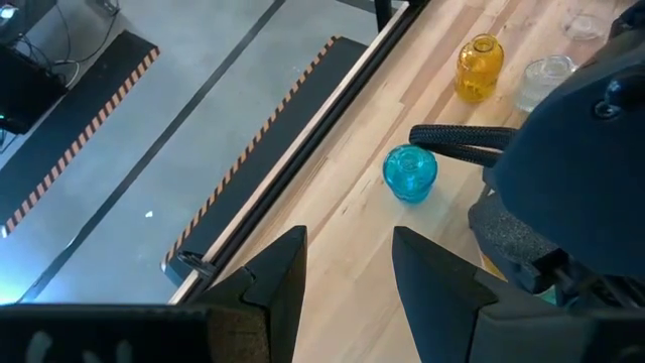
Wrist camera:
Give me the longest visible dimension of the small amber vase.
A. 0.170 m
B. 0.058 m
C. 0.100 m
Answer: C.
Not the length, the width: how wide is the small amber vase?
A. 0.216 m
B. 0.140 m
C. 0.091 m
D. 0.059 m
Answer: D.
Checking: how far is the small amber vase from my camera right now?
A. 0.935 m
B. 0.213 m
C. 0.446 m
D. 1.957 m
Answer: C.
